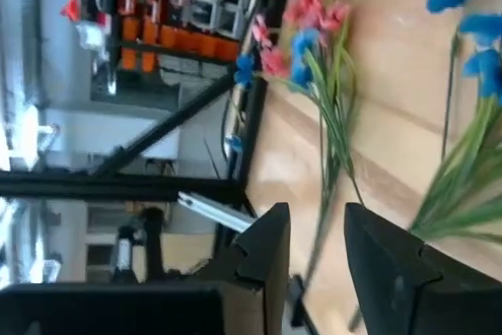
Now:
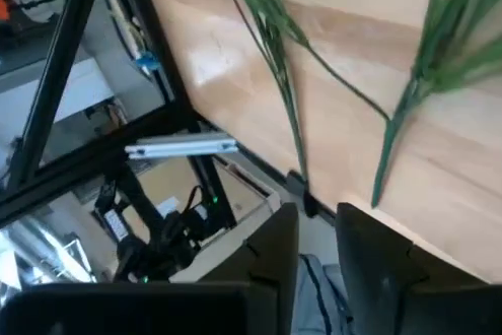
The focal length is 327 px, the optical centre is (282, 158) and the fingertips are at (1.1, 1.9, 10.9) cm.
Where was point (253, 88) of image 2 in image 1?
[301, 197]
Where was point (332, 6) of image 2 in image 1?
[380, 165]
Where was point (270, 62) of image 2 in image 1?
[324, 182]
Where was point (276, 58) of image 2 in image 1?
[329, 180]
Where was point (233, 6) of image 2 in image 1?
[318, 138]
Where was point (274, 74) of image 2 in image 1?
[322, 191]
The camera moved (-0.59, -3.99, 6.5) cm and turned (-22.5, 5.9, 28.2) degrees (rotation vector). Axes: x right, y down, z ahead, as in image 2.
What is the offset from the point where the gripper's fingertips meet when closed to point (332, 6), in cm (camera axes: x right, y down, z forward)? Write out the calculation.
In image 1: (380, 165)
Lens distortion: small
With the camera's turn undone = (380, 165) rotated by (22.5, -5.9, -28.2) degrees = (311, -7)
Parallax in x = 311 − 332 = -21 px
Pixels from centre = 311 − 282 = 29 px
Depth = (focal length × move right − pixels from centre × move ahead) / parallax = (327 × (-0.59) − 29 × 6.5) / (-21) = (-192.93 − 188.5) / (-21) = -381.43 / (-21) = 18.2 cm
Right of the camera = (x − centre x) × depth / focal length = (332 − 282) × 18.2 / 327 = 2.8 cm
Down from the camera = (y − centre y) × depth / focal length = (6 − 158) × 18.2 / 327 = -8.5 cm
Offset = (right, down, depth) − fingertips = (2.8, -8.5, 18.2) − (1.1, 1.9, 10.9) = (1.7, -10.4, 7.3) cm
Between the fingers? no
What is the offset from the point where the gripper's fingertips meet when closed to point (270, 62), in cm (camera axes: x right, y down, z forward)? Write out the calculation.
In image 1: (324, 182)
Lens distortion: small
With the camera's turn undone = (324, 182) rotated by (22.5, -5.9, -28.2) degrees = (267, 39)
Parallax in y = 39 − 62 = -23 px
Pixels from centre = 39 − 158 = -119 px
Depth = (focal length × move down − pixels from centre × move ahead) / parallax = (327 × (-3.99) − (-119) × 6.5) / (-23) = (-1304.73 − (-773.5)) / (-23) = -531.23 / (-23) = 23.1 cm
Right of the camera = (x − centre x) × depth / focal length = (270 − 282) × 23.1 / 327 = -0.8 cm
Down from the camera = (y − centre y) × depth / focal length = (62 − 158) × 23.1 / 327 = -6.8 cm
Offset = (right, down, depth) − fingertips = (-0.8, -6.8, 23.1) − (1.1, 1.9, 10.9) = (-1.9, -8.7, 12.2) cm
Between the fingers? no
